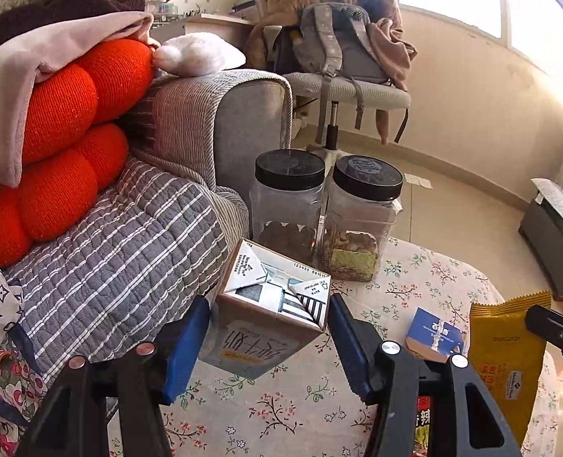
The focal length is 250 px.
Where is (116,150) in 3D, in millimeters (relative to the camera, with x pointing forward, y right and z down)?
(285, -231, -115)

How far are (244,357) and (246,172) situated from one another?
0.949 feet

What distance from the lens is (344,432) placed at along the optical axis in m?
0.188

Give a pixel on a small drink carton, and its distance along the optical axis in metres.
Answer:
[273, 291], 0.102 metres

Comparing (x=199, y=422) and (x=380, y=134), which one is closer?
(x=199, y=422)

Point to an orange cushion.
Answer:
[55,165]

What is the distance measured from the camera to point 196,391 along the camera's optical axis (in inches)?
8.54

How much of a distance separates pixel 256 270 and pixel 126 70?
28.6 cm

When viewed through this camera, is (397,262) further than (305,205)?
Yes

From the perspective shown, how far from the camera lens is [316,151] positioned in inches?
43.03

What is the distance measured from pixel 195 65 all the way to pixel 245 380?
0.387m

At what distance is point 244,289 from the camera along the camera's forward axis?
0.320ft

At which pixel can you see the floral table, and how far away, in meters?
(257, 428), 0.192 meters

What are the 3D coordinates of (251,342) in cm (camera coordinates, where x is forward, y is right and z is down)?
(10.9, -1.4, 5.4)

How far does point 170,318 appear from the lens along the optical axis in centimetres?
26.4

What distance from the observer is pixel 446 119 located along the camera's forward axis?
1.231 metres

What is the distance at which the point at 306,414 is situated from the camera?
20.6 cm

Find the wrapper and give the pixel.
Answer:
(503, 355)

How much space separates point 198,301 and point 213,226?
8.46 inches

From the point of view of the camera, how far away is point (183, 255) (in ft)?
0.870

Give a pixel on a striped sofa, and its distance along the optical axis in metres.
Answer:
[120, 262], 0.212 metres

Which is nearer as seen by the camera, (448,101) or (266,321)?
(266,321)
